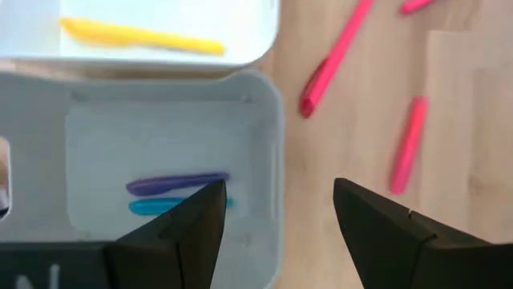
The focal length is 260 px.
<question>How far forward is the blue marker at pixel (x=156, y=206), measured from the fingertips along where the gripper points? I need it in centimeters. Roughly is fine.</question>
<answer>10 centimeters</answer>
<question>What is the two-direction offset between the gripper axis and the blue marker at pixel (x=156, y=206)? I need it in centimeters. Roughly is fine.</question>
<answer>left by 10 centimeters; down by 7 centimeters</answer>
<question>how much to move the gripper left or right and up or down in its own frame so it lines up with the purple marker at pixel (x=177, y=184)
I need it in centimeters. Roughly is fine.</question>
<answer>left by 8 centimeters; down by 5 centimeters</answer>
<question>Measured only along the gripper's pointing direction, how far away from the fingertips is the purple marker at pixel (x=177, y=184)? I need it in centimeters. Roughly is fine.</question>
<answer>11 centimeters</answer>
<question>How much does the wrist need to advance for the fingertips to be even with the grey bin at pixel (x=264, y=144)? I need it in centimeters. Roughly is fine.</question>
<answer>12 centimeters</answer>
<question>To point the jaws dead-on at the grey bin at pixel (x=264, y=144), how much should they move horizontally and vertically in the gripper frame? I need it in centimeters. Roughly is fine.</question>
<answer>left by 1 centimeter; down by 2 centimeters</answer>
